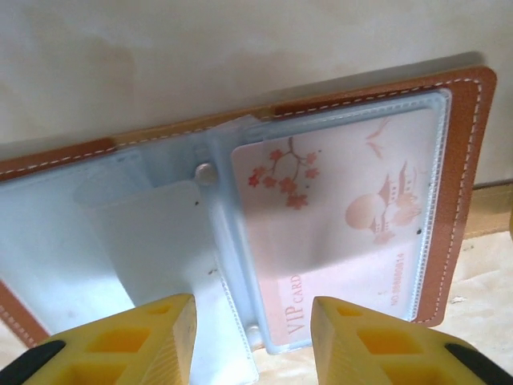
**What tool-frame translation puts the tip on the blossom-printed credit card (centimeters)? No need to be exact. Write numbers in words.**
right by two centimetres, up by three centimetres, forward by one centimetre

